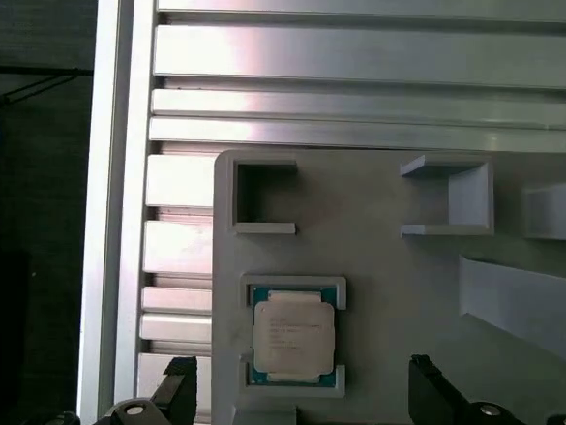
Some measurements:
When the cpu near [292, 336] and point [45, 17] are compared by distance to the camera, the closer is the cpu near [292, 336].
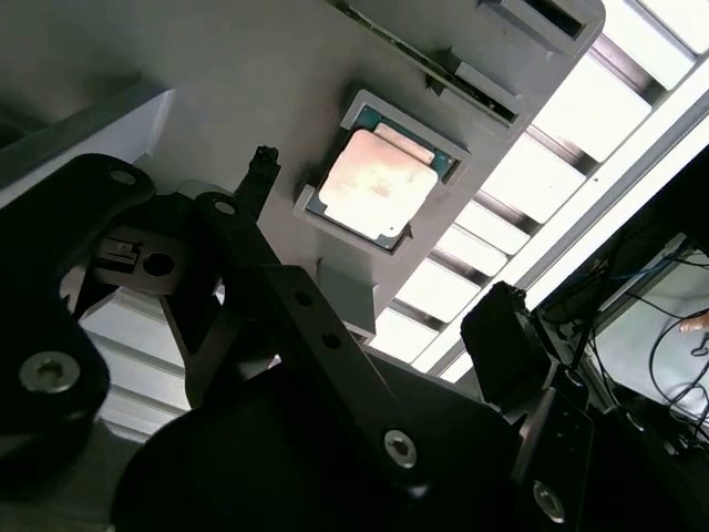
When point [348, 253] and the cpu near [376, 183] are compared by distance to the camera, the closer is the cpu near [376, 183].
